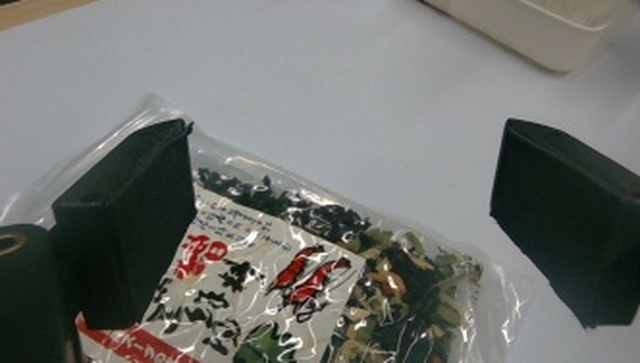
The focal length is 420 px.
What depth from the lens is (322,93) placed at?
13.14 inches

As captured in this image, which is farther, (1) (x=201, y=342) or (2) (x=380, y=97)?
(2) (x=380, y=97)

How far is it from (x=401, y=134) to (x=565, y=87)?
18.1 centimetres

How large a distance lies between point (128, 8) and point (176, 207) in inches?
14.35

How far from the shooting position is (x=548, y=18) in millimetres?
351

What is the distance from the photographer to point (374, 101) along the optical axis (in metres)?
0.34

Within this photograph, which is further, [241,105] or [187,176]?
[241,105]

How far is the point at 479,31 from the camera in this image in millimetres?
416

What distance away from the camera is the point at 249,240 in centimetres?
22.0

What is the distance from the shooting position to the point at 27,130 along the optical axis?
0.28 m

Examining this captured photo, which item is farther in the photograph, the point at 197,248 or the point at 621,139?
the point at 621,139

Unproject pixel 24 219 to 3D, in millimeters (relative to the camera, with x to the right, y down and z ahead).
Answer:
(-160, 20, 224)

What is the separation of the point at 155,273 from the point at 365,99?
10.84 inches

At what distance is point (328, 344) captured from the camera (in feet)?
0.61

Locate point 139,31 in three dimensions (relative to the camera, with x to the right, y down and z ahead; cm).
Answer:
(-15.9, -13.2, 36.0)

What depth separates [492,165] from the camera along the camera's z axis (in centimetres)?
30.6

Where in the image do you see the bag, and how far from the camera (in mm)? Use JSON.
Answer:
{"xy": [324, 288], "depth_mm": 204}

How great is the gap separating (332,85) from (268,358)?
0.739 ft
